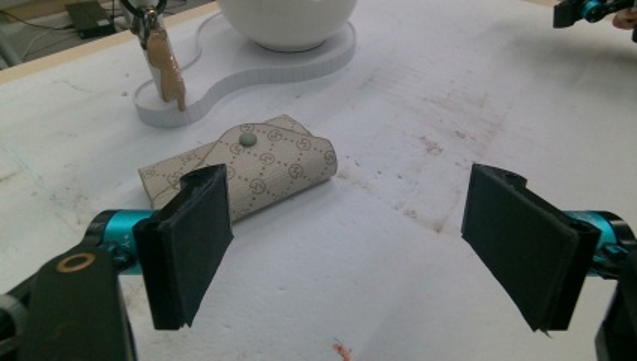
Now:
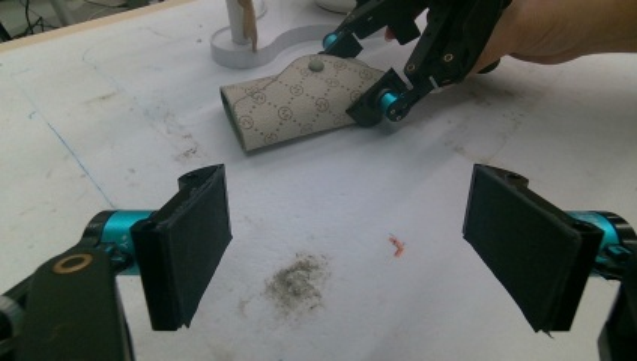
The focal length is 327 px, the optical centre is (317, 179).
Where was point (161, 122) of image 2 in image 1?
[70, 209]
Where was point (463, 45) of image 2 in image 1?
moved
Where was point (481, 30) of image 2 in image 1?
moved
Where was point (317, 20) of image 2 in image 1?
[257, 62]
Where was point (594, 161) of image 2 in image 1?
hidden
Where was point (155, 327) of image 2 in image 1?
on the gripper
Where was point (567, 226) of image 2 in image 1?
on the gripper
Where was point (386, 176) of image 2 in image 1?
[331, 258]
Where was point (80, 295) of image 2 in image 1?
on the gripper
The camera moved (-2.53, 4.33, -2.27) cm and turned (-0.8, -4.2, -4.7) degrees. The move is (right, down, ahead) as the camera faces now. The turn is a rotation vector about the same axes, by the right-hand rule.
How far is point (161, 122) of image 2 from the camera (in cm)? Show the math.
In image 1: (70, 209)
Lens distortion: small
With the camera's turn undone = (70, 209) rotated by (0.8, 4.2, 4.7) degrees = (105, 185)
Parallax in y = 185 - 122 = 63 px
Pixels from centre = 185 - 179 = 6 px
Depth = (focal length × move down - pixels from centre × move ahead) / parallax = (327 × 4.33 - 6 × (-2.27)) / 63 = (1415.91 - (-13.62)) / 63 = 1429.53 / 63 = 22.7 cm
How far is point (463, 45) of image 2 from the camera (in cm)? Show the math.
In image 1: it moved, so can't triangulate
Estimated depth ≈ 18.6 cm
